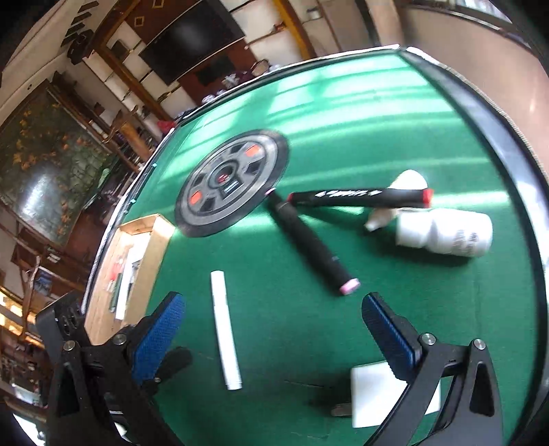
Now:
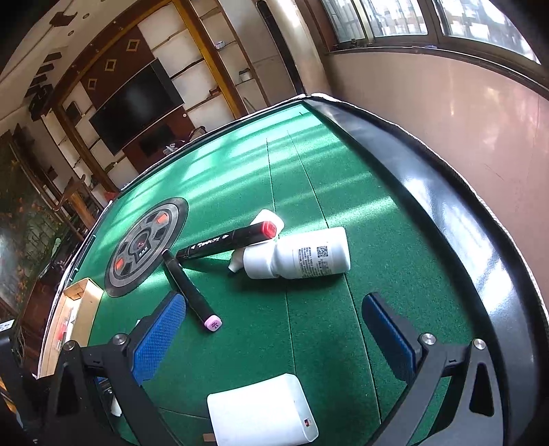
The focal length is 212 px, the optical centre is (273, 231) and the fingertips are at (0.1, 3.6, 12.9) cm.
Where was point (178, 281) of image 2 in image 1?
[294, 230]
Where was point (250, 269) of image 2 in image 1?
[402, 236]
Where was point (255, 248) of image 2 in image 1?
[408, 214]
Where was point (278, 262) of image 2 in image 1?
[434, 236]
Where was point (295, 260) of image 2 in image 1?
[451, 238]
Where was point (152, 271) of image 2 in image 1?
[250, 211]
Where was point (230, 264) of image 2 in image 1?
[366, 222]
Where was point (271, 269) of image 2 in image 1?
[424, 240]
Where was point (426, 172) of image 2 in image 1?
[531, 179]
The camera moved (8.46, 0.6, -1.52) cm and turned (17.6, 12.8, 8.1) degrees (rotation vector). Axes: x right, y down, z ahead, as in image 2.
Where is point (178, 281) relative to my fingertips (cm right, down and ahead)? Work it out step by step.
Match in image 1: (294, 230)
Lens distortion: too large to triangulate
Estimated depth: about 20.2 cm
Right of the camera: about -10.0 cm
Down from the camera: about 5.3 cm
From the fingertips = (right, down, depth) - fingertips = (-10.0, 5.3, 20.2) - (0.1, 3.6, 12.9) = (-10.1, 1.7, 7.3) cm
Between the fingers? no
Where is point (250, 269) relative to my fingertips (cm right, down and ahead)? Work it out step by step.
Match in image 1: (402, 236)
Lens distortion: too large to triangulate
Estimated depth: about 16.1 cm
Right of the camera = (x - centre x) * depth / focal length = (250 - 273) * 16.1 / 212 = -1.7 cm
Down from the camera = (y - centre y) * depth / focal length = (269 - 231) * 16.1 / 212 = 2.9 cm
From the fingertips = (right, down, depth) - fingertips = (-1.7, 2.9, 16.1) - (0.1, 3.6, 12.9) = (-1.8, -0.7, 3.2) cm
Between the fingers? no
